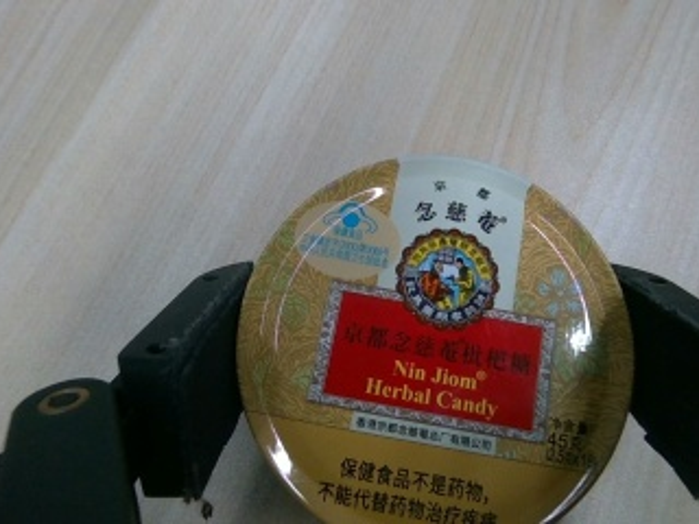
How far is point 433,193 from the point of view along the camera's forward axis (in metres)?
0.08

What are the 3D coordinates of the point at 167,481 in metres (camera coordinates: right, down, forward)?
(-0.027, 0.032, 0.071)

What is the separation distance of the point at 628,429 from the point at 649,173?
6.5 centimetres

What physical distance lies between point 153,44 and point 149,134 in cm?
2.6

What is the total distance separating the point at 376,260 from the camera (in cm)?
7.9

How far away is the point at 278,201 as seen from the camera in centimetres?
12.0

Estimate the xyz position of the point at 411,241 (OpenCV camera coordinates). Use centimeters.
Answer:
(1.1, -0.3, 7.9)

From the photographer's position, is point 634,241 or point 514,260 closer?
point 514,260

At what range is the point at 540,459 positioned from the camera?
0.233ft

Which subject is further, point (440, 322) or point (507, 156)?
point (507, 156)

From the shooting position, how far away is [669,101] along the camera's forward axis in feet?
0.40

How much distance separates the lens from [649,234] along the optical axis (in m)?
0.12

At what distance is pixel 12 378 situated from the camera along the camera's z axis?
0.11 m

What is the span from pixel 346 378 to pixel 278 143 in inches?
2.76

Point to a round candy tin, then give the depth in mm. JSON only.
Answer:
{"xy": [435, 341], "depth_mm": 76}

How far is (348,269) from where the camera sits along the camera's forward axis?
8.0cm

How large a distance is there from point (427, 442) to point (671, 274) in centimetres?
8.3
